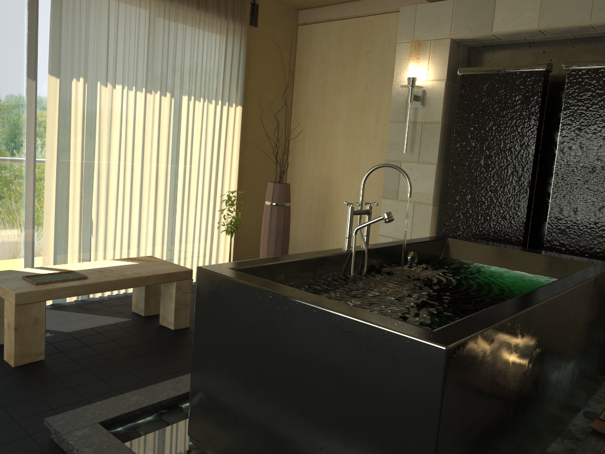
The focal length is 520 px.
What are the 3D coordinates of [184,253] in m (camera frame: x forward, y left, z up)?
(4.58, 1.04, -0.30)

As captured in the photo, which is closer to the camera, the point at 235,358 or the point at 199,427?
the point at 235,358

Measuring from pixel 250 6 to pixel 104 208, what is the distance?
2.28 metres

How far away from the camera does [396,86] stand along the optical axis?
4.16 meters

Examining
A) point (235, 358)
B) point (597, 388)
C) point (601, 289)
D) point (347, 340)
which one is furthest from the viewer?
point (597, 388)

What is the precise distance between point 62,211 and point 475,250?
2848 mm

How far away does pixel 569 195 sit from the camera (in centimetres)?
337

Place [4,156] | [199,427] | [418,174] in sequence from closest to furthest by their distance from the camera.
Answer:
1. [199,427]
2. [4,156]
3. [418,174]

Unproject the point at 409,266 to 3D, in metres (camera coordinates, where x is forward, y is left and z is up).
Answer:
(2.98, -0.61, -0.27)

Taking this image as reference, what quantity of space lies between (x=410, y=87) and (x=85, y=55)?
2.36 meters

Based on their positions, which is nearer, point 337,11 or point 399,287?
point 399,287

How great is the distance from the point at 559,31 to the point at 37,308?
360 centimetres

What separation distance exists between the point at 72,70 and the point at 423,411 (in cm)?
333

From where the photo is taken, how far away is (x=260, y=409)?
184cm

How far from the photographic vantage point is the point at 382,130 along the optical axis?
15.2 ft

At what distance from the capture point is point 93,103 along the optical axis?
379 cm

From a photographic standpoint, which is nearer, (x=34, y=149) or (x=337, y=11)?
(x=34, y=149)

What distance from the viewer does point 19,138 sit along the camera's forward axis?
11.9 feet

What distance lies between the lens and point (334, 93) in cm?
499

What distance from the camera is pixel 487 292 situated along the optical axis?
98.7 inches

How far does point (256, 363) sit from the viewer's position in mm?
1848

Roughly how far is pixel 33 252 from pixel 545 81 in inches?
148

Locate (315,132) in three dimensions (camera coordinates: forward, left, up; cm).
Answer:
(517, -13, 85)
